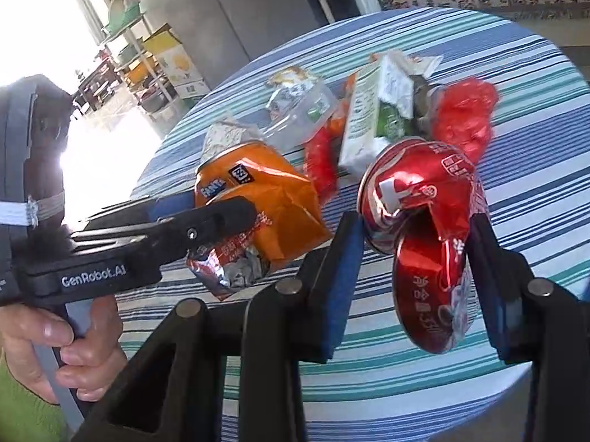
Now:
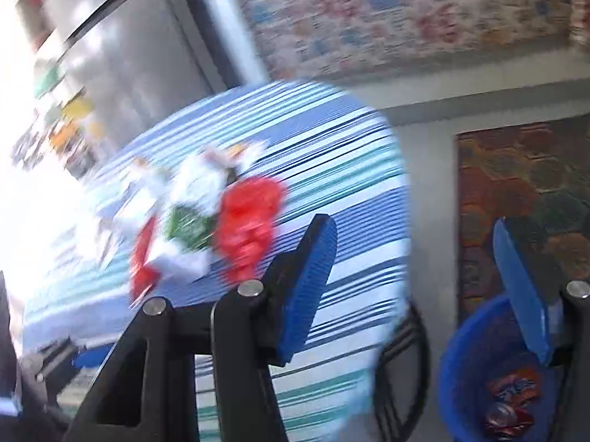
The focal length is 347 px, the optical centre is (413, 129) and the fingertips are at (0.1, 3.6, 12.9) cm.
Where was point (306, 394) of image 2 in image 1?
[563, 280]
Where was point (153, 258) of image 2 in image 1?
[351, 158]
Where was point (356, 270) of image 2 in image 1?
[576, 169]
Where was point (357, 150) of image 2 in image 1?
[542, 70]
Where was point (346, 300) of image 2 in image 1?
[572, 195]
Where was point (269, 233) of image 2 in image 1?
[487, 134]
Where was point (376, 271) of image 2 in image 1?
out of view
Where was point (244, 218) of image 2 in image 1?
[465, 117]
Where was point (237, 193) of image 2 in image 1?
[455, 93]
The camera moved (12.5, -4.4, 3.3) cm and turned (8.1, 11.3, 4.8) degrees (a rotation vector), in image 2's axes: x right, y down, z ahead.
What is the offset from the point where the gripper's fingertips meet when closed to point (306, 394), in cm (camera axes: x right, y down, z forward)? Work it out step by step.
In image 1: (563, 280)
Lens distortion: too large to triangulate
Depth by eye ≈ 16.5 cm
Right of the camera ≈ -6.8 cm
Down from the camera ≈ 16.9 cm
Offset = (right, down, depth) − fingertips = (-6.8, 16.9, 16.5) − (0.1, 3.6, 12.9) = (-6.9, 13.3, 3.6) cm
Between the fingers? no
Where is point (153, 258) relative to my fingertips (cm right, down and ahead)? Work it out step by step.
In image 1: (351, 158)
Lens distortion: too large to triangulate
Depth by eye ≈ 21.9 cm
Right of the camera ≈ -22.3 cm
Down from the camera ≈ 11.1 cm
Offset = (right, down, depth) − fingertips = (-22.3, 11.1, 21.9) − (0.1, 3.6, 12.9) = (-22.4, 7.5, 9.0) cm
Between the fingers? no
